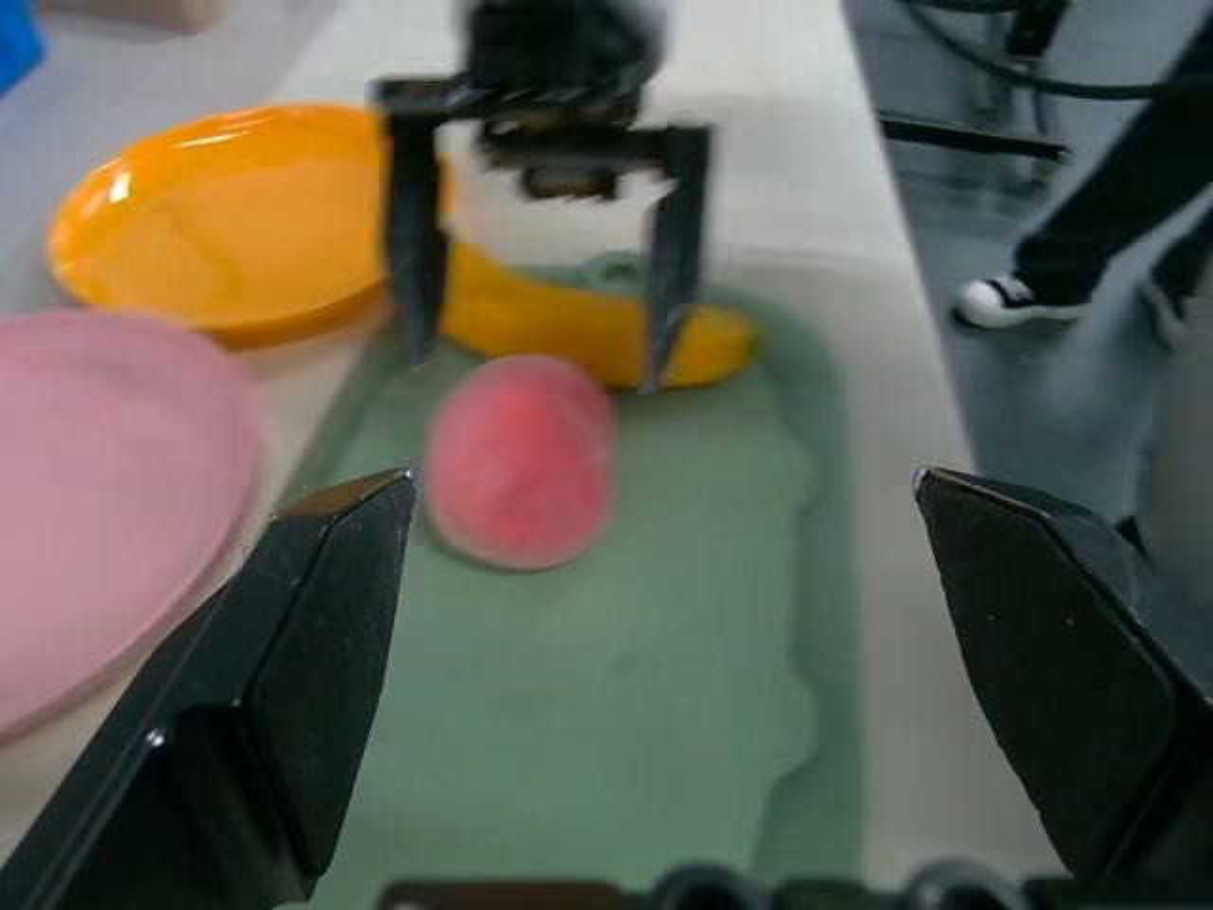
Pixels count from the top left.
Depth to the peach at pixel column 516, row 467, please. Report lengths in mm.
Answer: Somewhere near 226 millimetres.
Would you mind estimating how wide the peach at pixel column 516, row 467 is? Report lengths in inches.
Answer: Probably around 2.3 inches.
